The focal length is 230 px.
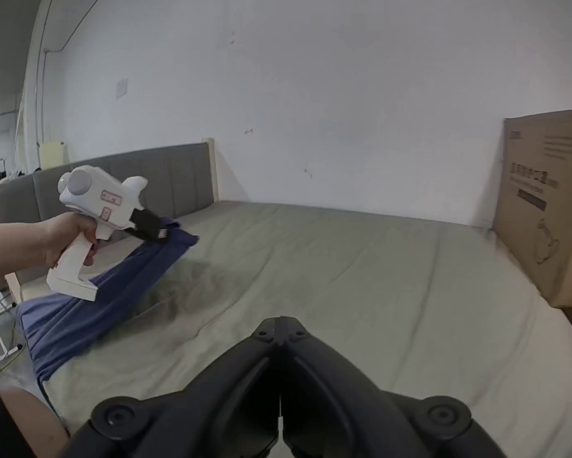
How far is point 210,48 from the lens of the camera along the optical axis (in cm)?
109.0

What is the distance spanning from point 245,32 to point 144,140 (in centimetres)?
115.6

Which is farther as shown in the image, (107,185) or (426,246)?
(426,246)

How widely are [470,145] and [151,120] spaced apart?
2.018m

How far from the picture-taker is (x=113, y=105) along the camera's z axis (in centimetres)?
162.6

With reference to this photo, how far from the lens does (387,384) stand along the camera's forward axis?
29.2 centimetres

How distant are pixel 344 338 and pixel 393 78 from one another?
101.7 centimetres

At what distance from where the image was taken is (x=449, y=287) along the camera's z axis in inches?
19.95

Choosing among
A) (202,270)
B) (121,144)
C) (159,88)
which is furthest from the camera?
(121,144)

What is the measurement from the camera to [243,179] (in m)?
1.317

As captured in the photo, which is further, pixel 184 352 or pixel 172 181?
pixel 172 181

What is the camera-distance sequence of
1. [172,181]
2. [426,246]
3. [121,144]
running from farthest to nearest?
[121,144], [172,181], [426,246]

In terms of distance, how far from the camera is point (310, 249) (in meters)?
0.757

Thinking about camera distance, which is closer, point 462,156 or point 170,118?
point 462,156

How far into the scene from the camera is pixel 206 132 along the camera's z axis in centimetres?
131.4

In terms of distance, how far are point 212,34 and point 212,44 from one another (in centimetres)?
7.2

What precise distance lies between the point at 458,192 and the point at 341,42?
2.833 feet

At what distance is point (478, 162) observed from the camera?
2.536 ft

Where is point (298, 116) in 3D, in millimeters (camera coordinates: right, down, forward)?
(62, -552, 1061)

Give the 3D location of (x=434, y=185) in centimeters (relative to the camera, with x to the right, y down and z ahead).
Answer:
(66.6, -18.9, 90.3)

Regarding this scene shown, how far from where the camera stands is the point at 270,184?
1255 millimetres

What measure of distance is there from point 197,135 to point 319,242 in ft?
3.564

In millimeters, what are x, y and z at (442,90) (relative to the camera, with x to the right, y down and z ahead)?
(674, -585, 738)
